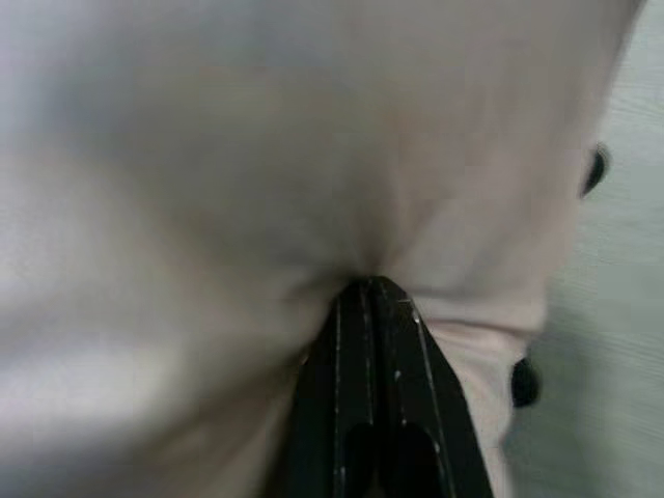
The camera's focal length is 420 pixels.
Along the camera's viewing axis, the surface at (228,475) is 7 centimeters out.
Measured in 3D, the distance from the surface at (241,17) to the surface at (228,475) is 7 centimeters.
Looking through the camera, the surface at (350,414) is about 7 centimeters away.
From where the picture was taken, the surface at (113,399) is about 6 centimeters away.
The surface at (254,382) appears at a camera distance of 7 centimeters.
